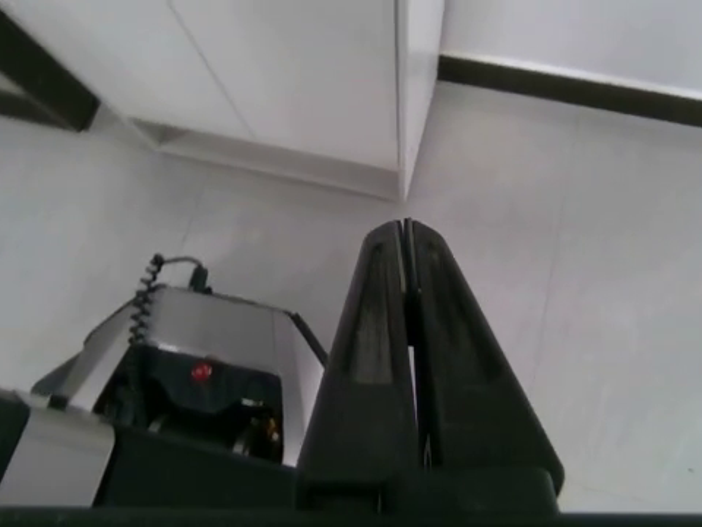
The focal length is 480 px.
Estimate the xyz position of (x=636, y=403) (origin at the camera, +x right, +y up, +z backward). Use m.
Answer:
(0.488, -0.239, -0.788)

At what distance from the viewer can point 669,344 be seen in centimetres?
79.3

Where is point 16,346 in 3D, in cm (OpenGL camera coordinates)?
(-63.5, -15.7, -92.0)

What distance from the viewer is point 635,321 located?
807 mm

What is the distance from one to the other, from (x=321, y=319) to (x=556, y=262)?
43.6 centimetres

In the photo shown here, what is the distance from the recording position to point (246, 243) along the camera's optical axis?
35.38 inches

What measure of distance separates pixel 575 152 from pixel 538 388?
43.3 centimetres

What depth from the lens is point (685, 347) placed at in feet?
2.581

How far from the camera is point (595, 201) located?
0.840 m

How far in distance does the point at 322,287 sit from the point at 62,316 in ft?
1.655

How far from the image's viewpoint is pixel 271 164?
35.60 inches

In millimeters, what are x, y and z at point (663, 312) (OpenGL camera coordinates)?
(544, -85, -801)

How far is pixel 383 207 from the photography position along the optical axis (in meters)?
0.882

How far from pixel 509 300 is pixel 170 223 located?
0.649 meters

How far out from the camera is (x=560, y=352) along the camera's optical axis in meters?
0.817

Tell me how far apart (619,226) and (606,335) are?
19.8 cm

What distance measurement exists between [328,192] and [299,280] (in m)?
0.174

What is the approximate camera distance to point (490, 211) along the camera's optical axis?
2.821 feet
